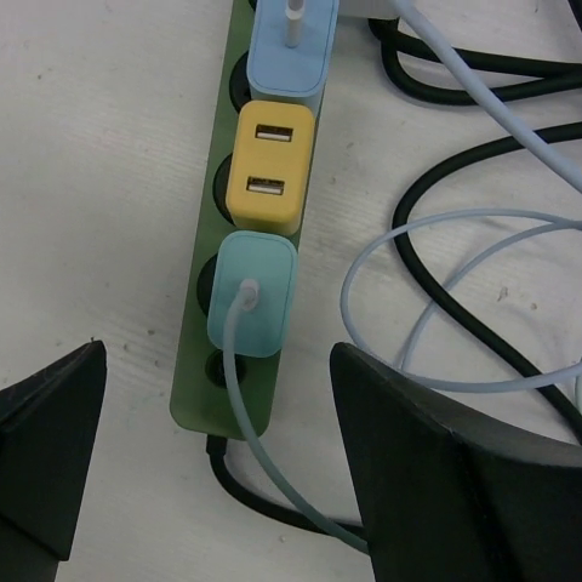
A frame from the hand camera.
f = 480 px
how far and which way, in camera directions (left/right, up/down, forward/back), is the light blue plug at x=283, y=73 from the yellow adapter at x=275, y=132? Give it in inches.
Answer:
0.1 to the right, 0.8 up, 0.0 forward
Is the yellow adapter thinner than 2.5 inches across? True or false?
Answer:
true
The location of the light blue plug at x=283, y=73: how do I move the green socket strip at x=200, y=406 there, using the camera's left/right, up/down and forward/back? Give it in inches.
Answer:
1.2 to the right, 4.9 up, 2.0 back
